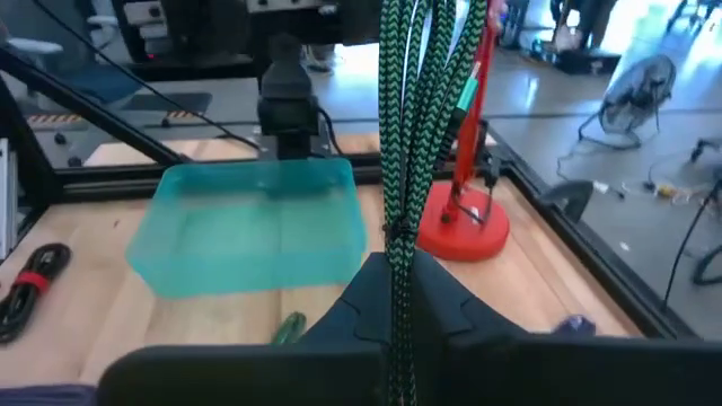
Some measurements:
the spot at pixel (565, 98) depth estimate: 133.3 inches
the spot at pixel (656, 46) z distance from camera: 152.4 inches
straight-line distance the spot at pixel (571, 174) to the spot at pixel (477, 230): 87.6 inches
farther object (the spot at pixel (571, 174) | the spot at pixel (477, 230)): the spot at pixel (571, 174)
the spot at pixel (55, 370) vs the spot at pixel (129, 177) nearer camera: the spot at pixel (55, 370)
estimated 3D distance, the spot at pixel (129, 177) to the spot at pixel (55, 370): 12.4 inches
